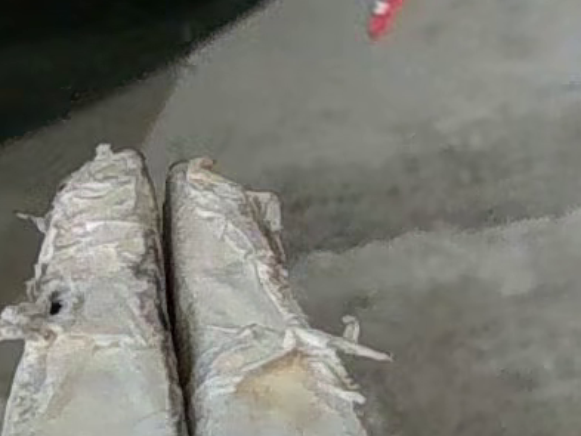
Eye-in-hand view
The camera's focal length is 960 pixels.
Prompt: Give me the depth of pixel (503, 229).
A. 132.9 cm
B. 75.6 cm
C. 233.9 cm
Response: B

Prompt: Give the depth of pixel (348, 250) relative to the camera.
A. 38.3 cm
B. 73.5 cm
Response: B

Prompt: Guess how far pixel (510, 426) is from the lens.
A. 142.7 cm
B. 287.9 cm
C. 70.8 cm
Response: C

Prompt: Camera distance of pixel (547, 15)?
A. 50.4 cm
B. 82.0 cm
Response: B

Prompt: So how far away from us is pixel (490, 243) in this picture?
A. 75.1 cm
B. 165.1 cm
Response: A

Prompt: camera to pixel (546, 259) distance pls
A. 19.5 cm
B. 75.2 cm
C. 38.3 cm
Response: B

